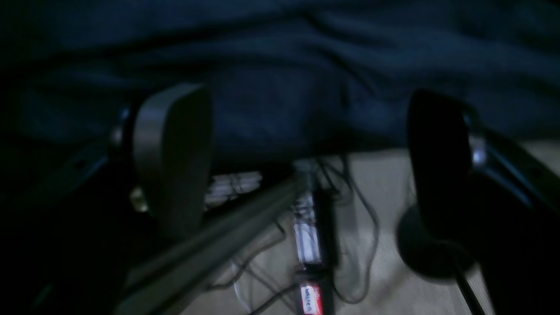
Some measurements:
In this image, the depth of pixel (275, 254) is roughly 99.9 cm.
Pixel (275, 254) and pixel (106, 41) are 86.2 cm apart.
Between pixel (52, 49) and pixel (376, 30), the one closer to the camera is pixel (376, 30).
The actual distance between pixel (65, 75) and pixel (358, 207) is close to 79.2 cm.
